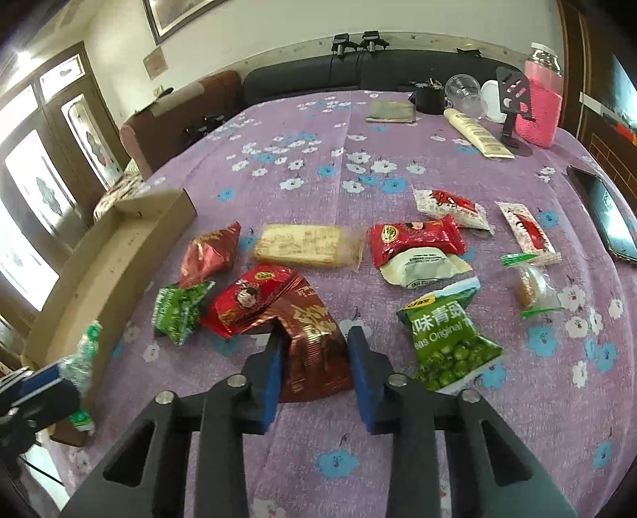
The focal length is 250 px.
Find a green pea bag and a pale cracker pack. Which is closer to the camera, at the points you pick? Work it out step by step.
Green pea bag: at (450, 339), depth: about 10.0 cm
Pale cracker pack: at (307, 245), depth: about 18.1 cm
Compare the depths: 10.0 < 18.1
Answer: green pea bag
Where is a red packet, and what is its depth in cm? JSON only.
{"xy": [414, 239], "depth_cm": 15.6}
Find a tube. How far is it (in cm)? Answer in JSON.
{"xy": [476, 134], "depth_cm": 24.4}
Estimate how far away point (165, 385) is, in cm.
13.7
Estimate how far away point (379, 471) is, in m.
0.088
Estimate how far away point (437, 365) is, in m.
0.101
